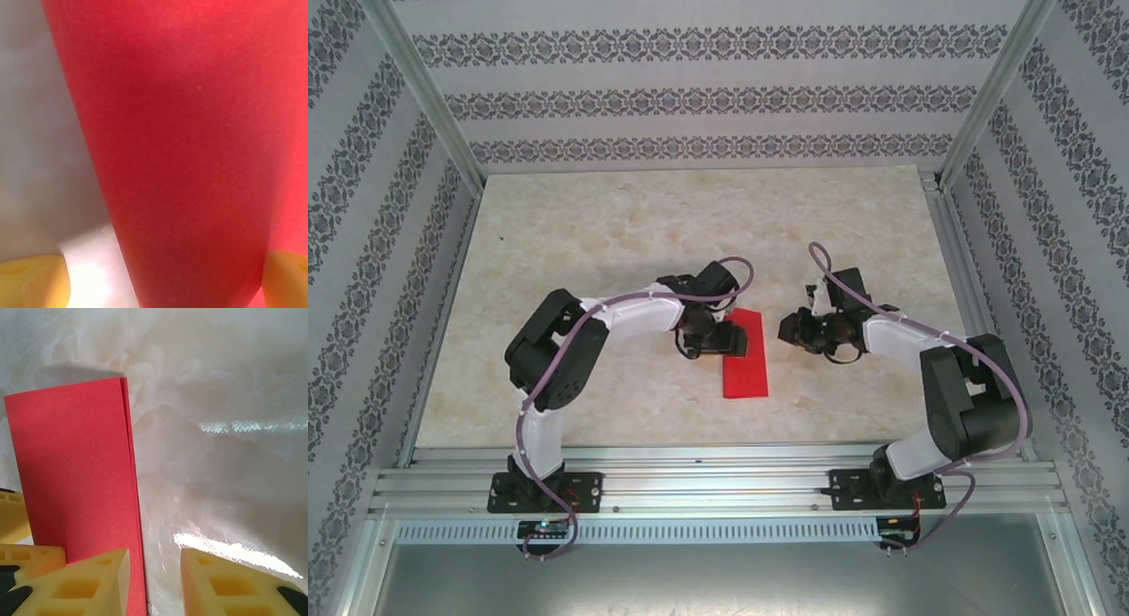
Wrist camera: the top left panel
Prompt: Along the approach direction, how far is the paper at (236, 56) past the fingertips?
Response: 0.5 inches

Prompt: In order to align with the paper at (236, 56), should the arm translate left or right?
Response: Right

